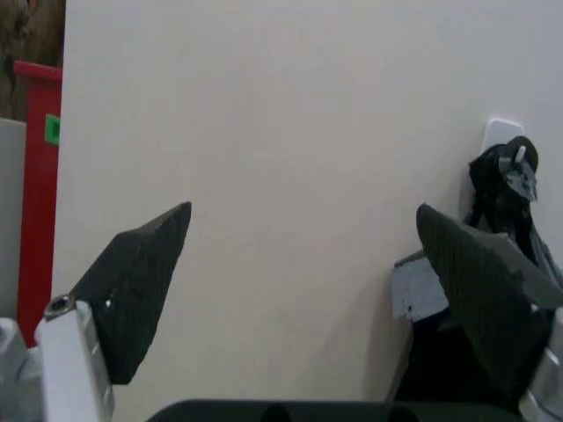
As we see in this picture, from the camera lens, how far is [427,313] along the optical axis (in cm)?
31.2

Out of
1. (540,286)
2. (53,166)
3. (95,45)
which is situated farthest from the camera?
(53,166)

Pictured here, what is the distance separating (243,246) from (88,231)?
227mm

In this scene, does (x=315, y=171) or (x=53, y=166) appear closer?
(x=315, y=171)

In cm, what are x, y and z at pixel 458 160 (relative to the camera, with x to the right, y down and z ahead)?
(25.2, -5.5, 39.4)

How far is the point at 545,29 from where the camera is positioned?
373mm

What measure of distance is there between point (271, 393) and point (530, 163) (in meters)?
0.428

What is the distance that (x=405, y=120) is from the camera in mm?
389

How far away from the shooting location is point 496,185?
35.6 cm

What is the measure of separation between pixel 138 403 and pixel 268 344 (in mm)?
220

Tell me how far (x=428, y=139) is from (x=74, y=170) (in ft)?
1.643

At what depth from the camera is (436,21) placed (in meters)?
0.373

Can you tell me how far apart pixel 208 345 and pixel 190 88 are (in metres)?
0.283

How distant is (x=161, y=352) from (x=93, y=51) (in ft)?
1.101

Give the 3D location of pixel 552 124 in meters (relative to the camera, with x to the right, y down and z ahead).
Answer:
(0.375, -0.092, 0.387)

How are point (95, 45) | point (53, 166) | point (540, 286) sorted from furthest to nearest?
point (53, 166)
point (95, 45)
point (540, 286)

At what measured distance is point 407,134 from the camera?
0.391 m

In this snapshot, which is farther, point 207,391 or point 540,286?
point 207,391

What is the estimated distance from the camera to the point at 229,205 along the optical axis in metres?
0.406

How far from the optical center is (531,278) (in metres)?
0.079

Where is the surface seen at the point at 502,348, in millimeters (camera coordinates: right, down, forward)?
(64, 29, 81)

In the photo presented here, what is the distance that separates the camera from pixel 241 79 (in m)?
0.384
